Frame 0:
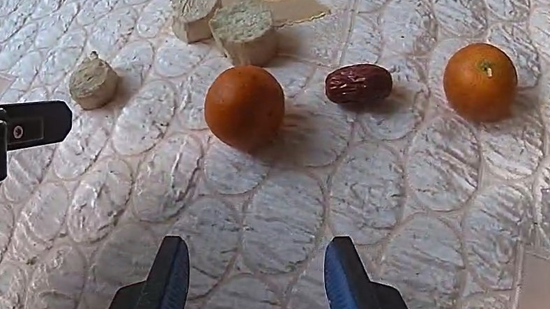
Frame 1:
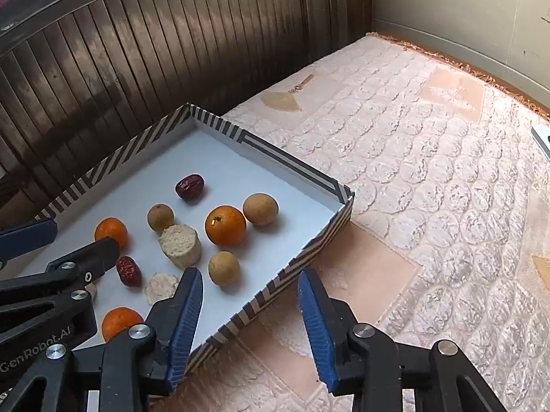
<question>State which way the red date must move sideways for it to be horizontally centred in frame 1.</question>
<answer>right</answer>
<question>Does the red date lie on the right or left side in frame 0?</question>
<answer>right</answer>
